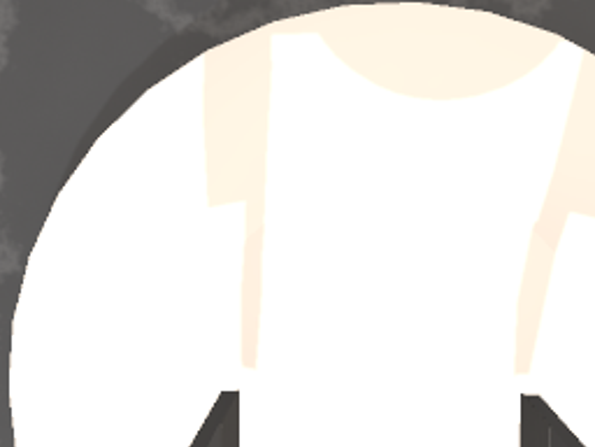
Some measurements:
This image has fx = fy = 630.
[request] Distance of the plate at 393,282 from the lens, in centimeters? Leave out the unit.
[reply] 18.0
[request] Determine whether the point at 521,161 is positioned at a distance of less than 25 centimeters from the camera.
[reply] Yes
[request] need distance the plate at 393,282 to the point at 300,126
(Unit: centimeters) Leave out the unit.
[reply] 5.2
